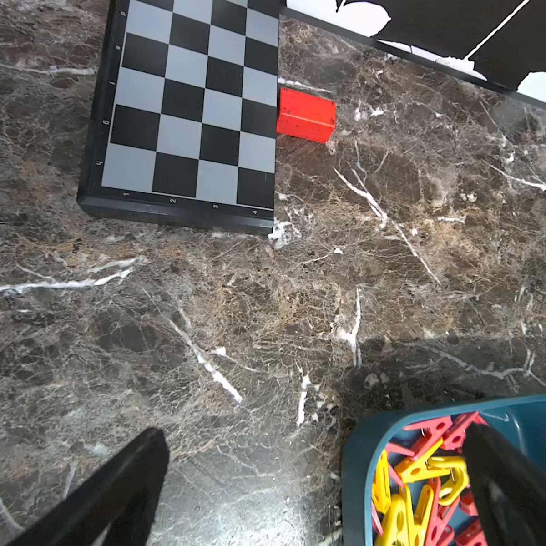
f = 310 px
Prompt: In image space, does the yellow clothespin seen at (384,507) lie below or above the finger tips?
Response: below

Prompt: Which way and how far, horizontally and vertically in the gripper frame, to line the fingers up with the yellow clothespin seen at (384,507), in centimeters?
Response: 6.3 right; 20.4 down

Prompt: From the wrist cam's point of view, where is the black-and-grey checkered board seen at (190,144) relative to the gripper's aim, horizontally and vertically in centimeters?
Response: 9.9 left; 5.7 up

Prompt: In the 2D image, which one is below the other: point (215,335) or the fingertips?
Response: the fingertips

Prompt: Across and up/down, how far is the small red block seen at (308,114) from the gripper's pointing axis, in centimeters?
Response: 0.3 left; 7.6 up

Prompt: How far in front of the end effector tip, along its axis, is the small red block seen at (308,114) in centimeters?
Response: 26.4

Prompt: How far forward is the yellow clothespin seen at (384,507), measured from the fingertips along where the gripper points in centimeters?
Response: 8.4

